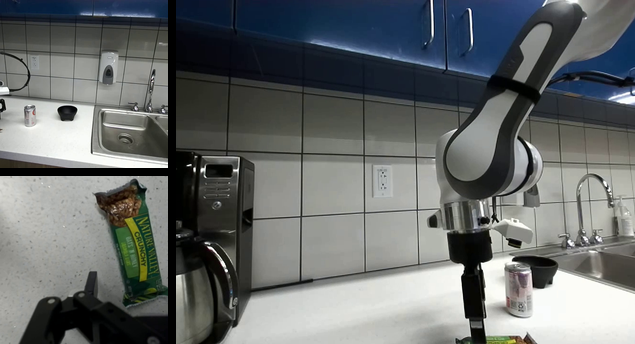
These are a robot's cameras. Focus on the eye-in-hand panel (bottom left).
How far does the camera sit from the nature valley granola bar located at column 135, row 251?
The nature valley granola bar located at column 135, row 251 sits about 163 millimeters away.
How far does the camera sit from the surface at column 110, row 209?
The surface at column 110, row 209 sits about 157 millimeters away.
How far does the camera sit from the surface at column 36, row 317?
The surface at column 36, row 317 sits about 96 millimeters away.
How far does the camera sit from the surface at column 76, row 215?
The surface at column 76, row 215 sits about 184 millimeters away.
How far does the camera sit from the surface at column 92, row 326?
The surface at column 92, row 326 sits about 97 millimeters away.
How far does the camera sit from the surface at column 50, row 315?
The surface at column 50, row 315 sits about 97 millimeters away.
